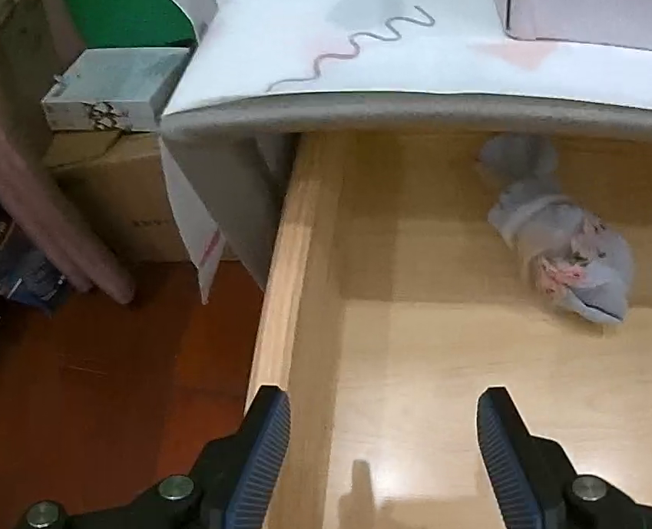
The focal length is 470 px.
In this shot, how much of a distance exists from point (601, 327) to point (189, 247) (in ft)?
0.776

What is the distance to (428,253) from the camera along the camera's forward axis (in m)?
0.265

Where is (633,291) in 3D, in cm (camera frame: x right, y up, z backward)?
(17.4, -1.5, -22.8)

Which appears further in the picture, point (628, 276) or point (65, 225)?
point (65, 225)

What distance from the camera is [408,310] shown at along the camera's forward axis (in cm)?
25.1

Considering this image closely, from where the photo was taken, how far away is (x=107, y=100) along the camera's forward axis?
1.637 feet

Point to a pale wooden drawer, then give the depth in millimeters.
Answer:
(306, 232), 202 millimeters

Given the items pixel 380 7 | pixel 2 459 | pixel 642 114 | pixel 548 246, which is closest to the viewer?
pixel 642 114

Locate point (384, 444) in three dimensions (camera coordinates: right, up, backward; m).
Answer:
(0.027, -0.088, -0.218)

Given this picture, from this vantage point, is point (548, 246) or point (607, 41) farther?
point (548, 246)

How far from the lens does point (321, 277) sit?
22.0 centimetres

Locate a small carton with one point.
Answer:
(114, 97)

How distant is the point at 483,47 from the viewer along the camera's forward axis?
14.2cm

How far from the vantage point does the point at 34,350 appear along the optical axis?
26.89 inches

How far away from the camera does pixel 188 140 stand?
0.163 m

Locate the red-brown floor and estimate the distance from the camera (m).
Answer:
(106, 401), 0.609 m

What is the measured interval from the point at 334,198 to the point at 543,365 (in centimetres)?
13.9

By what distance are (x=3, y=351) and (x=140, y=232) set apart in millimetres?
391

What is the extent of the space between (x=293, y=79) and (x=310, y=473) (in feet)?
0.538

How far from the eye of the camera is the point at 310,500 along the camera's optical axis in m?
0.197
